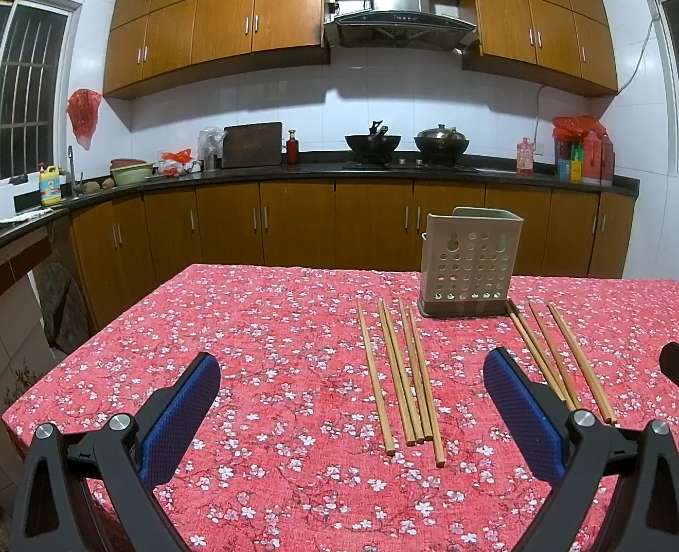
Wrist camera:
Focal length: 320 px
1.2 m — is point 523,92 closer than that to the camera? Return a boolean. False
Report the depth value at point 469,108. 1.764 m
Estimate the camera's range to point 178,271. 1.708 m
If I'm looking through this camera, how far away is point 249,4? 1.293 m
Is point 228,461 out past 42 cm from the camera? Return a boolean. False
